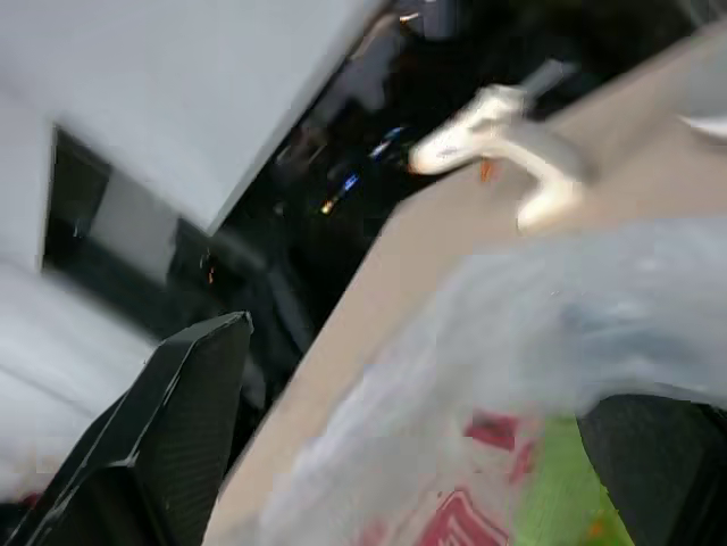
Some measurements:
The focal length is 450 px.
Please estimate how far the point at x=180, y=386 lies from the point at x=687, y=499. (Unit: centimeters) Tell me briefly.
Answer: The distance is about 8.0 centimetres.
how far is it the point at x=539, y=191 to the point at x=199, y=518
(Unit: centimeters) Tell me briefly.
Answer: It comes to 42.7 centimetres.
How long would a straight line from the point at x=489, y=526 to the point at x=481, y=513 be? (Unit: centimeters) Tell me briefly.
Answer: Around 1.0 centimetres.
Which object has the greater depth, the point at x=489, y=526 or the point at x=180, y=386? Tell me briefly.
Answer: Probably the point at x=489, y=526.
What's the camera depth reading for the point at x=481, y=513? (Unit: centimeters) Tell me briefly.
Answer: Close to 22.8 centimetres.
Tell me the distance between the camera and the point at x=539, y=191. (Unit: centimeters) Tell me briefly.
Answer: Roughly 42.9 centimetres from the viewpoint.
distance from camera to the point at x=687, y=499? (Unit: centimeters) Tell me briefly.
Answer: Roughly 6.8 centimetres.
